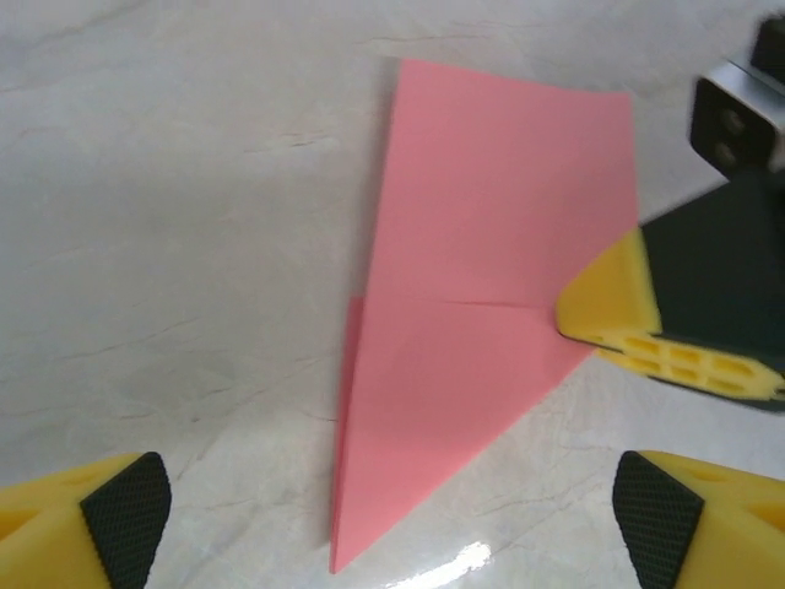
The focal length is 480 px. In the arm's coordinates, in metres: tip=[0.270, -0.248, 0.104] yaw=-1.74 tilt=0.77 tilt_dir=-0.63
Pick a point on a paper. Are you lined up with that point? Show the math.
Paper: pixel (508, 189)
Going straight down, the gripper lands at: (292, 444)
Offset right in the picture ≈ 0.095 m
Offset up in the picture ≈ 0.110 m
Picture right, in the arm's axes = (cos(yaw), sin(yaw)) = (cos(-1.74), sin(-1.74)) = (-0.168, -0.986)
Picture up, in the arm's axes = (-sin(yaw), cos(yaw)) = (0.986, -0.168)
Move = offset right × picture right + offset up × picture up = 0.095 × (-0.168, -0.986) + 0.110 × (0.986, -0.168) = (0.092, -0.112) m
Target = tip + move = (0.270, -0.248) + (0.092, -0.112) = (0.362, -0.360) m
Length of the move = √(0.092² + (-0.112)²) = 0.145 m
Lined up (within 0.02 m)? 0.145 ≥ 0.02, so no
